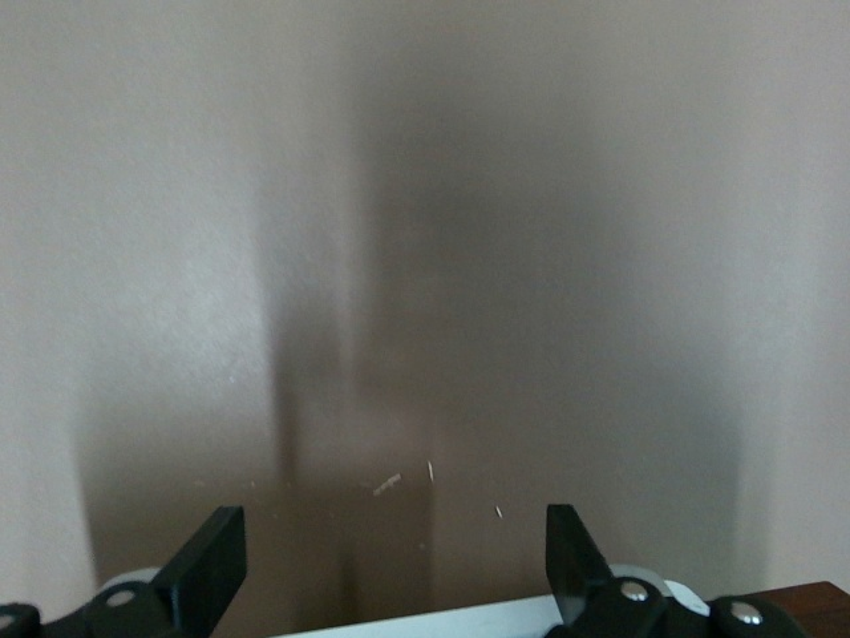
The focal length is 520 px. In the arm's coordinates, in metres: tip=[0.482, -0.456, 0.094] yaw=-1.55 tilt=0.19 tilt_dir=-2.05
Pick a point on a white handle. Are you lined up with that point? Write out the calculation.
White handle: at (438, 618)
Going straight down, the gripper lands at: (374, 411)
Gap right in the image: about 0.015 m
Gap up in the image: about -0.049 m
Image right, in the arm's axes = (cos(yaw), sin(yaw)) = (cos(-1.55), sin(-1.55)) = (0.021, -1.000)
Image up, in the arm's axes = (-sin(yaw), cos(yaw)) = (1.000, 0.021)
Move = gap right * image right + gap up * image up = 0.015 * (0.021, -1.000) + (-0.049) * (1.000, 0.021) = (-0.049, -0.016) m
New position = tip + move = (0.482, -0.456) + (-0.049, -0.016) = (0.433, -0.472) m
Length of the move = sqrt((-0.049)^2 + (-0.016)^2) = 0.052 m
Lined up (within 0.02 m)? 0.052 >= 0.02, so no
